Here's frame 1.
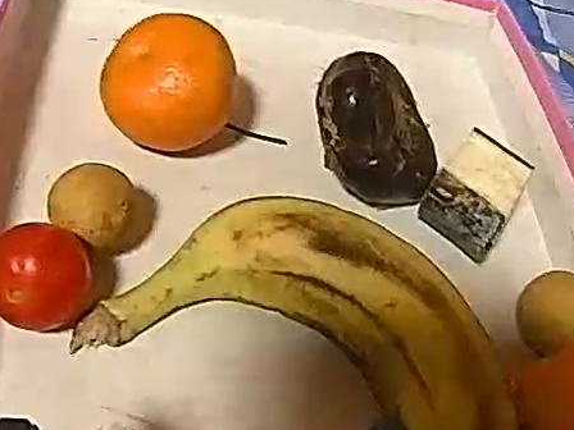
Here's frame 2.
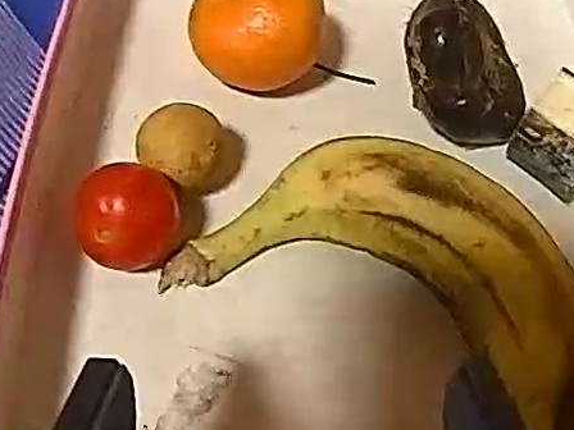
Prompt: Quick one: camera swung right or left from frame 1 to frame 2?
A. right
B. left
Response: B.

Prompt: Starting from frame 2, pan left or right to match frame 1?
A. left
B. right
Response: B.

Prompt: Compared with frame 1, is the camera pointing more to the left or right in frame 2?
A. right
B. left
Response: B.

